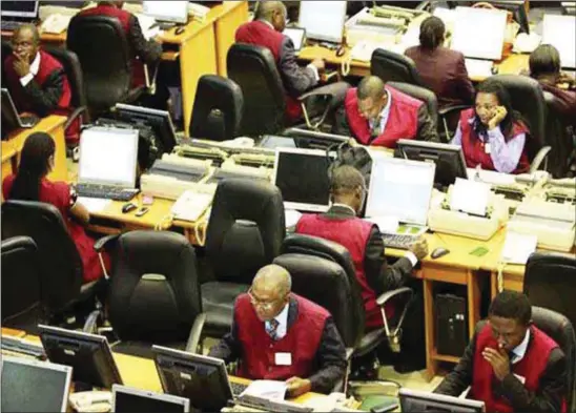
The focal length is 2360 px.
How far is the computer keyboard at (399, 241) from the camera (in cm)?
1246.8
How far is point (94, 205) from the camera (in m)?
13.50
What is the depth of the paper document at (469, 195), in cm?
1259.5
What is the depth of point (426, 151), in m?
13.13
